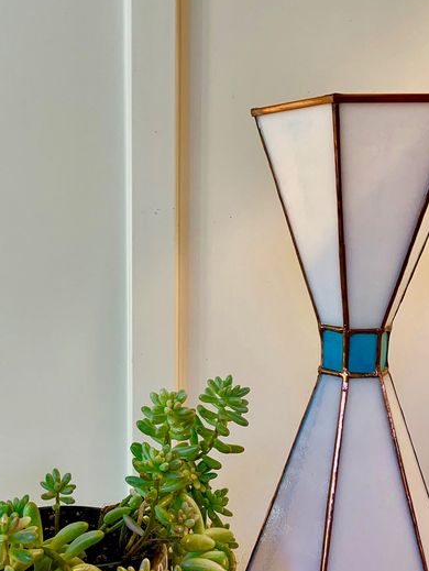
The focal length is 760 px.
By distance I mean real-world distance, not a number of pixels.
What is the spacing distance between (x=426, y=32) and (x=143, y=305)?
0.37 meters

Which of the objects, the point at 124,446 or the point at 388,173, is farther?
the point at 124,446

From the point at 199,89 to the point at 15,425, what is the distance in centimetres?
37

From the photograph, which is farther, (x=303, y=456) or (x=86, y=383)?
(x=86, y=383)

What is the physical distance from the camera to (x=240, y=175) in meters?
0.75

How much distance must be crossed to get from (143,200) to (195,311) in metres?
0.12

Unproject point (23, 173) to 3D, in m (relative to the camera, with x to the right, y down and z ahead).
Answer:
(-0.18, -0.11, 0.73)

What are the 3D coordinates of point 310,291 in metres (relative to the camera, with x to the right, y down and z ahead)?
(0.07, 0.00, 0.57)

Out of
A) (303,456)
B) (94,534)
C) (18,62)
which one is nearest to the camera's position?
(94,534)

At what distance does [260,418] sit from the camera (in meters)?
0.77

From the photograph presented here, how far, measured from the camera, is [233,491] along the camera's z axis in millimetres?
765

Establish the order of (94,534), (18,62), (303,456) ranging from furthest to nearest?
(18,62), (303,456), (94,534)

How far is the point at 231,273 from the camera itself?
0.76m

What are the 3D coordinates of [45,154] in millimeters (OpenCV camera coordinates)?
(-163, -126, 733)

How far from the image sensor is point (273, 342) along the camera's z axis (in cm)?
76

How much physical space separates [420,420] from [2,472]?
0.42 metres

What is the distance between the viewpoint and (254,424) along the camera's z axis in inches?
30.1

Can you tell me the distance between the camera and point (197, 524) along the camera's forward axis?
524 mm

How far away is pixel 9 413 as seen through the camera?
2.43 ft

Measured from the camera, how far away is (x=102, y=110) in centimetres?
74

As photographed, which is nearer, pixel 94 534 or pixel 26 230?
pixel 94 534

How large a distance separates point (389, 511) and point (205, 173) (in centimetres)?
37

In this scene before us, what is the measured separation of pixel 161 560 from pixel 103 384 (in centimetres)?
26
